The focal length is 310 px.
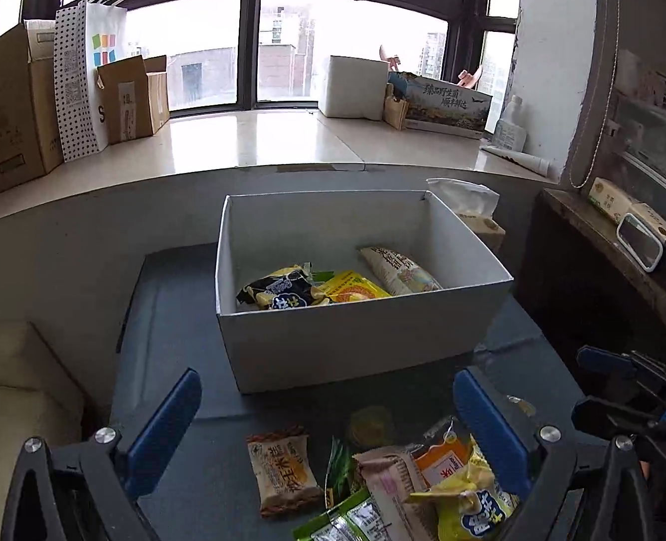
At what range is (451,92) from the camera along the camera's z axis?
70.7 centimetres

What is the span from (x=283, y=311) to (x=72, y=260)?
476 millimetres

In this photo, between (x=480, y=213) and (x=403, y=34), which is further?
(x=403, y=34)

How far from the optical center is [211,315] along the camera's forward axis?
0.367 meters

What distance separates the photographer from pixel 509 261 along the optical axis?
28.84 inches

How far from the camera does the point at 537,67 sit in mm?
565

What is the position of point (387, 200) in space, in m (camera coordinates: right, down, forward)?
(0.077, -0.100, 0.424)

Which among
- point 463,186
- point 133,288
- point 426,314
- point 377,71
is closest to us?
point 426,314

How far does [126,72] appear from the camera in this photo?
47.0 centimetres

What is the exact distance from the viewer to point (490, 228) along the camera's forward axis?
1.500 ft

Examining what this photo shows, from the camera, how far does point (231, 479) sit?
216 mm

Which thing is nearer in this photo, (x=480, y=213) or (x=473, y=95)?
(x=480, y=213)

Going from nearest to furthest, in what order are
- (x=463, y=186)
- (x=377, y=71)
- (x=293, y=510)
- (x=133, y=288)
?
(x=293, y=510), (x=463, y=186), (x=133, y=288), (x=377, y=71)

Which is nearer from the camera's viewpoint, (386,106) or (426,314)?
(426,314)

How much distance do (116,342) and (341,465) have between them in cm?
59.4

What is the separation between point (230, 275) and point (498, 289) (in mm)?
291

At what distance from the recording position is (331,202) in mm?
405

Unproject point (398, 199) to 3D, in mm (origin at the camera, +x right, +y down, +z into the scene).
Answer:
(94, -103, 427)

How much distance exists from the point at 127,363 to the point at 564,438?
39.1 cm

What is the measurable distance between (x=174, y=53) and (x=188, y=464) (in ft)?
3.362

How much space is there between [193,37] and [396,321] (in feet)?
3.215

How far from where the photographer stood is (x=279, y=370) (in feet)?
0.895

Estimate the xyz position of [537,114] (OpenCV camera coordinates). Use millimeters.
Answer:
(561, -434, 625)
